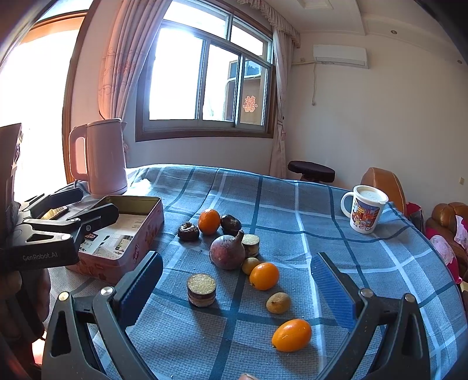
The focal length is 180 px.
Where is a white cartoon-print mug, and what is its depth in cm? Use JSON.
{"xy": [366, 209], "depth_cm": 33.3}
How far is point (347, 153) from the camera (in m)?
2.004
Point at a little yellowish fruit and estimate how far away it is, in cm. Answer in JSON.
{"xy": [250, 265], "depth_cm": 23.6}
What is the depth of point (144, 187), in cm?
49.6
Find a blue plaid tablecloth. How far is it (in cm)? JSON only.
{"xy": [292, 210], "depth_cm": 44.6}
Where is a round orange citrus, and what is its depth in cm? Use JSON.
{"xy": [264, 275], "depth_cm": 21.0}
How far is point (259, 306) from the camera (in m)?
0.192
